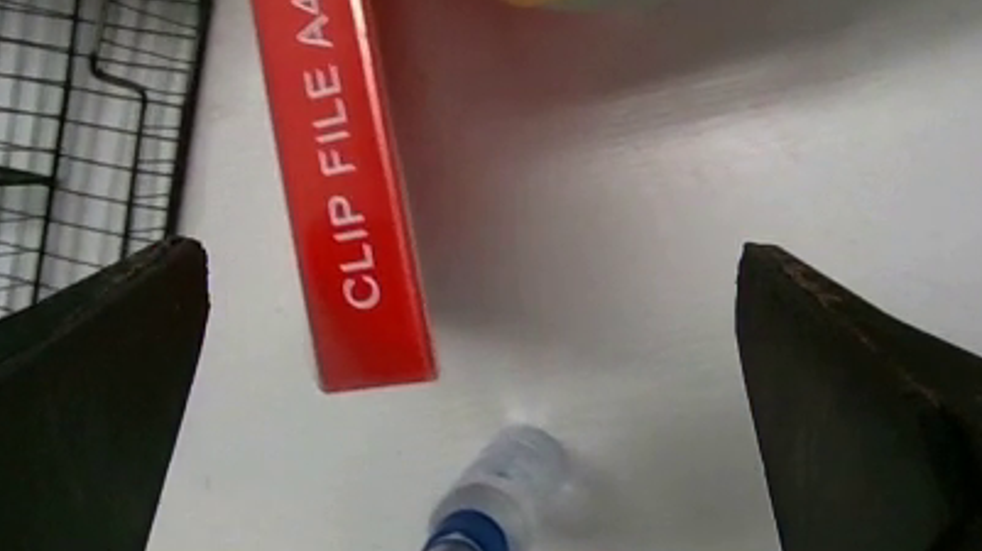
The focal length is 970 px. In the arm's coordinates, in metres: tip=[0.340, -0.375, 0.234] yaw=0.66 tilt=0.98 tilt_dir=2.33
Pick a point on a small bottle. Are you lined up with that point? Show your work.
Small bottle: pixel (488, 515)
Spot straight below the gripper: (585, 251)
Gap right in the picture ≈ -0.020 m
Gap up in the picture ≈ -0.075 m
Picture right, in the arm's axes = (cos(yaw), sin(yaw)) = (cos(0.66), sin(0.66)) = (0.790, 0.613)
Picture up, in the arm's axes = (-sin(yaw), cos(yaw)) = (-0.613, 0.790)
Move = gap right * picture right + gap up * picture up = -0.020 * (0.790, 0.613) + (-0.075) * (-0.613, 0.790) = (0.030, -0.072) m
Goal = tip + move = (0.340, -0.375) + (0.030, -0.072) = (0.370, -0.447) m
Distance to move = sqrt(0.030^2 + (-0.072)^2) = 0.078 m
Lined up (within 0.02 m)? 0.078 >= 0.02, so no
